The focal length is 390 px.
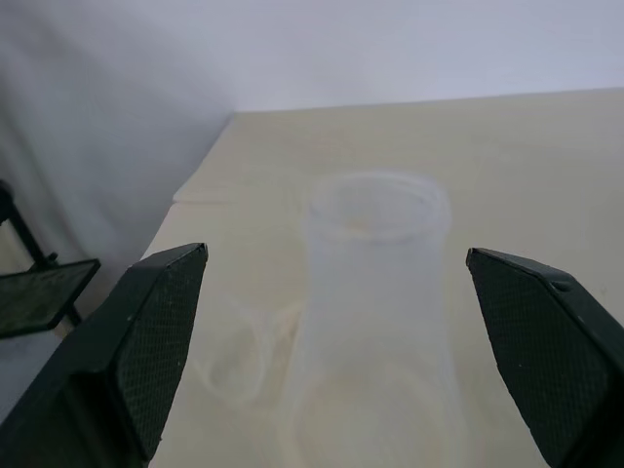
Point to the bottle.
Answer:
(375,292)

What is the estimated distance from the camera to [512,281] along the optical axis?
0.084m

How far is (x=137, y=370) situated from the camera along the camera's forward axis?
63 mm

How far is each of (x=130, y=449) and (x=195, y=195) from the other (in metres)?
0.416

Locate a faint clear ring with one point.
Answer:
[235,357]

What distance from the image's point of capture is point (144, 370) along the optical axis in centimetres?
6.5

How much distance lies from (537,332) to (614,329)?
0.041 feet

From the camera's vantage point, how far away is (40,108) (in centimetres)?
76.5

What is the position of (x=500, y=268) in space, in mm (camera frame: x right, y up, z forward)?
(44, -8, 90)

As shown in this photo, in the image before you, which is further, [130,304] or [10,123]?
[10,123]

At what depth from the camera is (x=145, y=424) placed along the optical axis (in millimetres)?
66

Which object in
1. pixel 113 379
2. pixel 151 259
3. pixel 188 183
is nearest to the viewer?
pixel 113 379

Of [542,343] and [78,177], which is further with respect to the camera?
[78,177]

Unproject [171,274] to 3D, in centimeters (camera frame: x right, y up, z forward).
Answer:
(-2.9, -0.8, 7.8)

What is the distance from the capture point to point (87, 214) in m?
0.861

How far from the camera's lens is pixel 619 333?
63 millimetres

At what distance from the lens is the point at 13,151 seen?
796 mm
